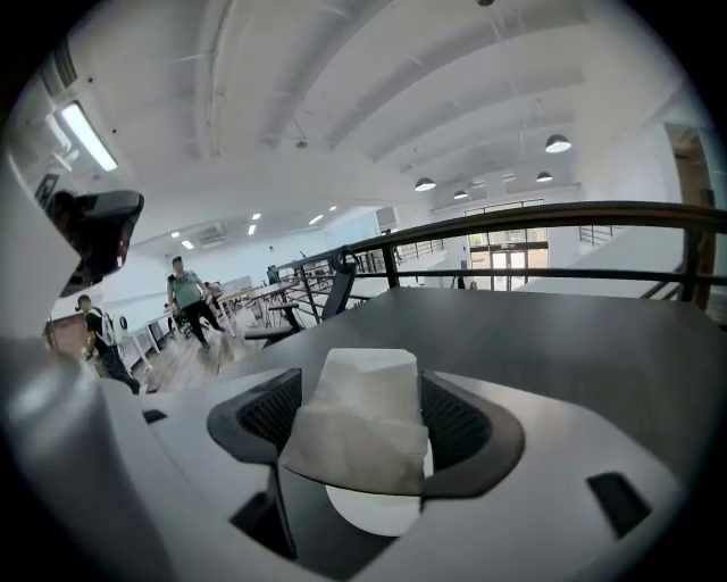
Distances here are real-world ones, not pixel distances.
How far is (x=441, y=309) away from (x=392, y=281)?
561mm

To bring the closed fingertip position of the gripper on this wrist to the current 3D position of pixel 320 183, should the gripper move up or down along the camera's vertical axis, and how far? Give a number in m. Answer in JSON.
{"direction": "up", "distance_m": 2.696}

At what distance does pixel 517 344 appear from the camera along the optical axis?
258 mm

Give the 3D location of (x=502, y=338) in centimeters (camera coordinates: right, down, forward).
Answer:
(29.0, 10.4, 29.2)

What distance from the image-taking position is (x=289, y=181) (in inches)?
133.28

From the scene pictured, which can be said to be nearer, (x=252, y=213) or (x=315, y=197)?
(x=252, y=213)

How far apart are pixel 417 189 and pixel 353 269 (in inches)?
168.01

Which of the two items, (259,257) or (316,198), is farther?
(259,257)

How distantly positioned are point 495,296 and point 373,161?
5.871 metres

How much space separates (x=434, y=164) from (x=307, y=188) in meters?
4.532

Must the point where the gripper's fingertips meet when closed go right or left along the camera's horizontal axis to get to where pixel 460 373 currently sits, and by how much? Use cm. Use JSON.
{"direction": "right", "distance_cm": 16.9}

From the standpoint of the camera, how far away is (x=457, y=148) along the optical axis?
407.3 centimetres

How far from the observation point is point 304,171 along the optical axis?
3.573m

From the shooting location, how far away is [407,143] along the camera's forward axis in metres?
3.855

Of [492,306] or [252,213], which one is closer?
[492,306]

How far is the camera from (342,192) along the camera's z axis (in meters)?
4.292

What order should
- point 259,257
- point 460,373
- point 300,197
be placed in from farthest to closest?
point 259,257
point 300,197
point 460,373

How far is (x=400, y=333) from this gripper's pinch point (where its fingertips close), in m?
0.336

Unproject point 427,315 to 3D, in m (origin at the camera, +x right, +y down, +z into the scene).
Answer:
(0.190, 0.081, 0.486)

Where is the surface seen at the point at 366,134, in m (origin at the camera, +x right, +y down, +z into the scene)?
(0.077, -3.938, 3.534)

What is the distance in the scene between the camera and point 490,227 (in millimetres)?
547

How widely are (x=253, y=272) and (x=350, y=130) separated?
6.682 meters

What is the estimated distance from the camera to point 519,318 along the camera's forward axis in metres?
0.332

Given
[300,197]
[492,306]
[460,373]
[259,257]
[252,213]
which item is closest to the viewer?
[460,373]

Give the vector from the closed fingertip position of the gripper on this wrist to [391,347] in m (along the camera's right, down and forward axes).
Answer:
(0.070, 0.080, 0.265)

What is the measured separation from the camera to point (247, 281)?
327.1 cm

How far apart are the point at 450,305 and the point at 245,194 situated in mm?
4097
